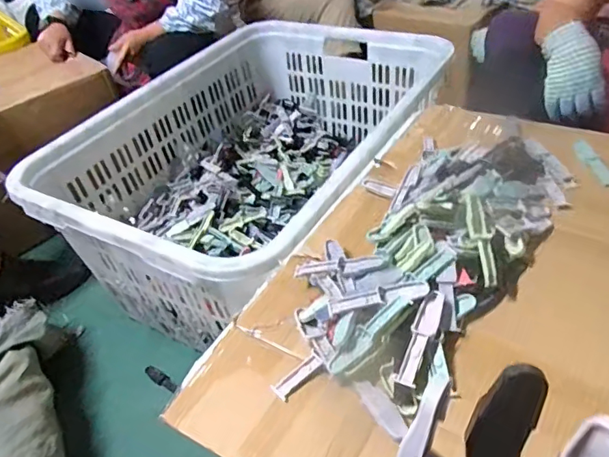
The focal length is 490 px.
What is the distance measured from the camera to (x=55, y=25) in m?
1.364

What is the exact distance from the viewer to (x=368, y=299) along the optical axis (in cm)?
50.8

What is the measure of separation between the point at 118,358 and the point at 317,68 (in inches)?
34.70

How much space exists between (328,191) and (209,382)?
33.5cm

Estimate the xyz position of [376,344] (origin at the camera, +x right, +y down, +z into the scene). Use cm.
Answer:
(7.1, 11.4, 48.1)

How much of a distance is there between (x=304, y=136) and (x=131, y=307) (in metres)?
0.639

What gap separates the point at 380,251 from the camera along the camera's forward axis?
0.568 m

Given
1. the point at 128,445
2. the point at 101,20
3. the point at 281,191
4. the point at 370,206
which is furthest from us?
the point at 101,20

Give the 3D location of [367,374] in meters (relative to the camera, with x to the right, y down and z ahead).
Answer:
(0.061, 0.140, 0.472)

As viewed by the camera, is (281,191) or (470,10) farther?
(470,10)

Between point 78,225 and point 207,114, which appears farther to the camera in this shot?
point 207,114

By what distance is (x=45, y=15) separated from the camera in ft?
4.494

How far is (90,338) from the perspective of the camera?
3.580 feet

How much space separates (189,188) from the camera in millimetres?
1155

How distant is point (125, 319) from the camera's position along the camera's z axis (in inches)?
44.17

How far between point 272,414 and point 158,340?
667mm

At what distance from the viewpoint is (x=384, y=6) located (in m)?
1.602

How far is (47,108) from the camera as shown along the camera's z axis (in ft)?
4.072

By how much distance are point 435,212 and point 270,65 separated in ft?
3.032

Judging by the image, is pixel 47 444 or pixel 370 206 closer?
pixel 370 206

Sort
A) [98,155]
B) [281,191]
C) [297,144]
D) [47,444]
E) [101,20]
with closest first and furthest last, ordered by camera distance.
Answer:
[47,444] → [98,155] → [281,191] → [297,144] → [101,20]

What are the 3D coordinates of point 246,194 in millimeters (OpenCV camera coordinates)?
(-137, -82, 1189)

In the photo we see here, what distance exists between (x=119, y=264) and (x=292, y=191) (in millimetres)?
436
